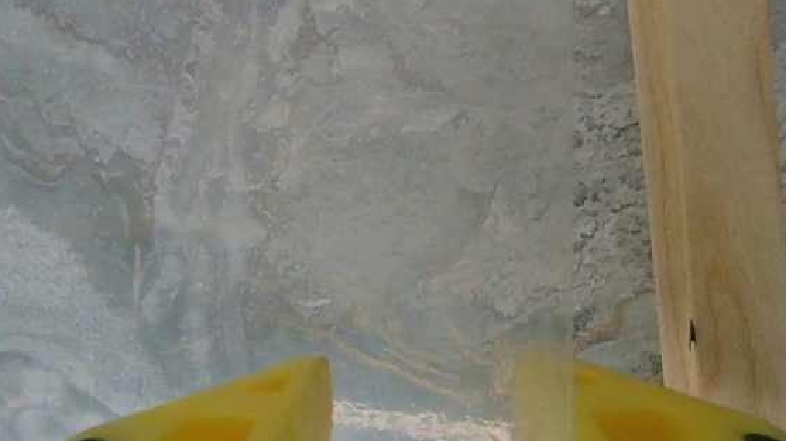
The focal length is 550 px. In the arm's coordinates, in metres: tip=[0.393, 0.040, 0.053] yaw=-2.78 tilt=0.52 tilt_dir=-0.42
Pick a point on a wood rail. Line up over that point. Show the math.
Wood rail: pixel (697, 114)
Going straight down, the gripper lands at: (482, 310)
Offset right in the picture ≈ 0.044 m
Offset up in the picture ≈ 0.044 m
Picture right, in the arm's axes = (cos(yaw), sin(yaw)) = (cos(-2.78), sin(-2.78)) = (-0.935, -0.354)
Picture up, in the arm's axes = (-sin(yaw), cos(yaw)) = (0.354, -0.935)
Move = offset right · picture right + offset up · picture up = 0.044 · (-0.935, -0.354) + 0.044 · (0.354, -0.935) = (-0.026, -0.057) m
Target = tip + move = (0.393, 0.040) + (-0.026, -0.057) = (0.367, -0.017) m
Length of the move = √((-0.026)² + (-0.057)²) = 0.063 m
Lined up before moving (within 0.02 m)? 0.063 ≥ 0.02, so no
